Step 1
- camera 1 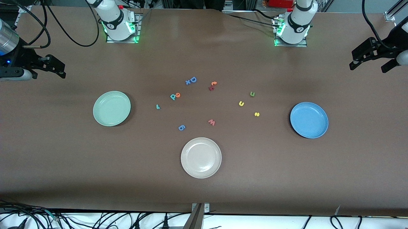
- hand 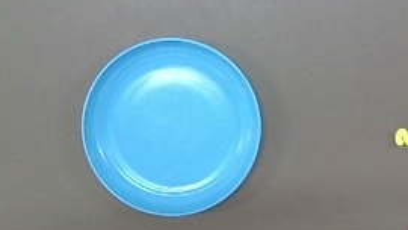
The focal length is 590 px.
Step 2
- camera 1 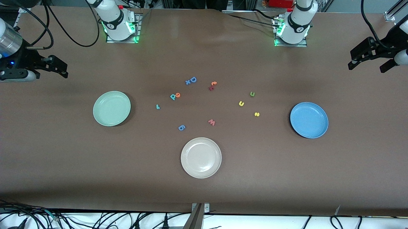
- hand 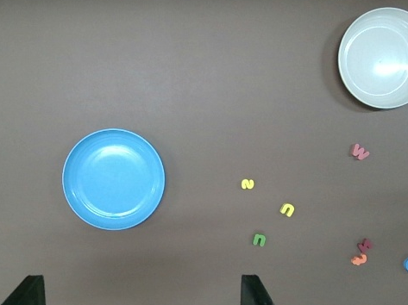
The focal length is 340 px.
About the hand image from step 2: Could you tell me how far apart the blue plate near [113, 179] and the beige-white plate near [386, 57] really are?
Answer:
Taking depth into account, the blue plate near [113, 179] and the beige-white plate near [386, 57] are 60.5 centimetres apart.
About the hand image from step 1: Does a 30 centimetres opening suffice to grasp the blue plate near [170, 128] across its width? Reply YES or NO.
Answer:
YES.
